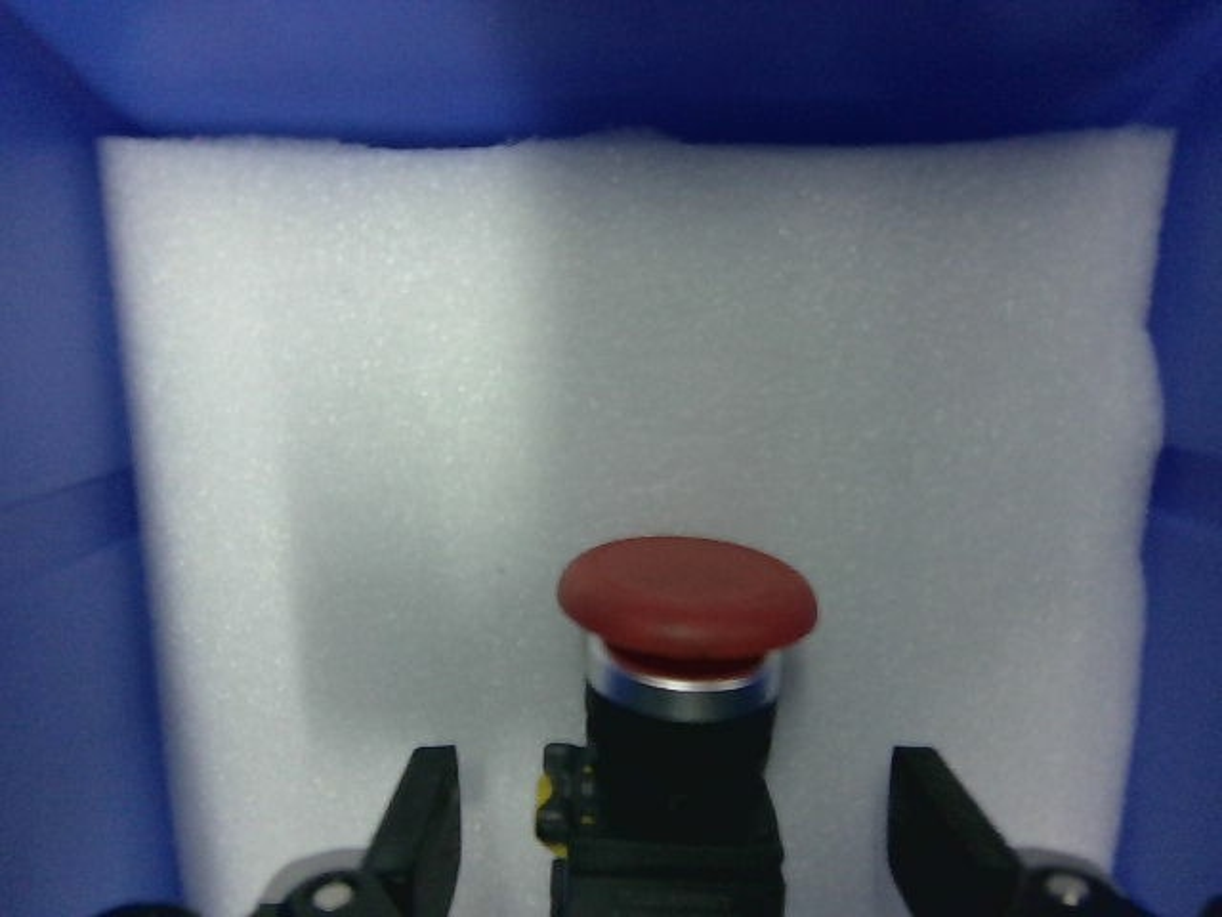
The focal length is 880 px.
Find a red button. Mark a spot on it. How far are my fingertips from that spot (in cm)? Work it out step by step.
Where the fingertips would meet: pixel (684, 778), depth ≈ 16.0 cm
Red button: pixel (680, 600), depth ≈ 14.0 cm
Forward = object depth - fingertip depth = 14.0 - 16.0 = -2.0 cm
Right of the fingertips ≈ -0.2 cm
Down from the fingertips ≈ -3.6 cm
Distance = sqrt(forward^2 + right^2 + down^2) = sqrt((-2.0)^2 + (-0.2)^2 + (-3.6)^2) = 4.1 cm
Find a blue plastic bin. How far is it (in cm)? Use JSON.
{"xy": [375, 71], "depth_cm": 14.2}
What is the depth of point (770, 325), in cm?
16.4
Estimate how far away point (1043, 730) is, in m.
0.18
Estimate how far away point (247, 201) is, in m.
0.16
